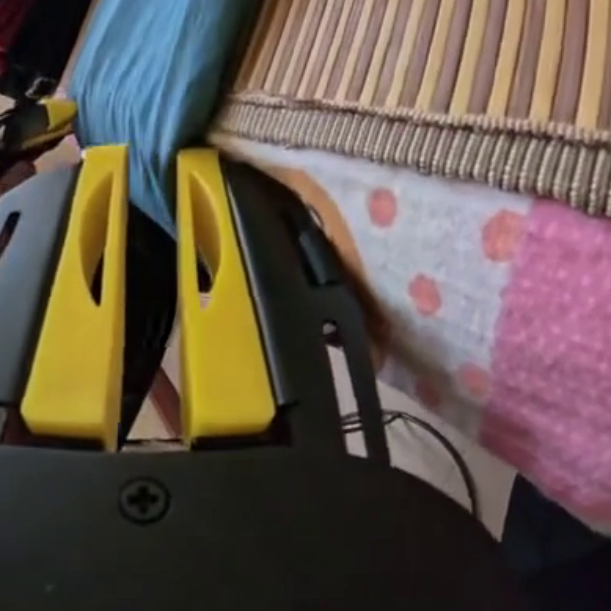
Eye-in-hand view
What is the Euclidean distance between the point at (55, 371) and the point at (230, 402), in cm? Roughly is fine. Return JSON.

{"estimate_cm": 3}

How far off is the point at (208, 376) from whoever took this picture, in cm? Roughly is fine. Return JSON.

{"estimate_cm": 7}

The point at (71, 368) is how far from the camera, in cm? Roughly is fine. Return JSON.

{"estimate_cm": 7}

